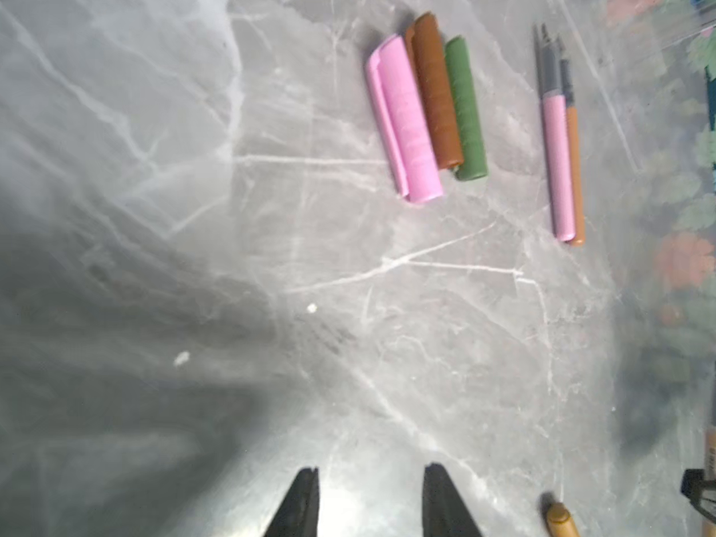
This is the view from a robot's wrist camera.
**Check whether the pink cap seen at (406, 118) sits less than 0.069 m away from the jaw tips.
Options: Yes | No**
No

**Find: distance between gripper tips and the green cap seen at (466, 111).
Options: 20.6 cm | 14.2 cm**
14.2 cm

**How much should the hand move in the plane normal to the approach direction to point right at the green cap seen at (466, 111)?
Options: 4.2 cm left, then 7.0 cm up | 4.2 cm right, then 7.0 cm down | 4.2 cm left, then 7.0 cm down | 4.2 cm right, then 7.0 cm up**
4.2 cm right, then 7.0 cm up

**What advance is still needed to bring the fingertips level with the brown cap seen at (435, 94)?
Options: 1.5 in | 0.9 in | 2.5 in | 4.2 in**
4.2 in

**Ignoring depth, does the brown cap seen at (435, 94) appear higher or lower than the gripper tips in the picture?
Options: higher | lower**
higher

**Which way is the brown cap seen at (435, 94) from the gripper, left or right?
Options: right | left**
right

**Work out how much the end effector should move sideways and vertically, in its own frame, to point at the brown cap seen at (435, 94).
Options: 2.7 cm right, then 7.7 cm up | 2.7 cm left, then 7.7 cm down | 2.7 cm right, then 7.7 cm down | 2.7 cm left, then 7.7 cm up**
2.7 cm right, then 7.7 cm up

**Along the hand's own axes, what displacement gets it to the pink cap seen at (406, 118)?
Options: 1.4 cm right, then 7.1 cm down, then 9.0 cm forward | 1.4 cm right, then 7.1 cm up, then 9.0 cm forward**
1.4 cm right, then 7.1 cm up, then 9.0 cm forward

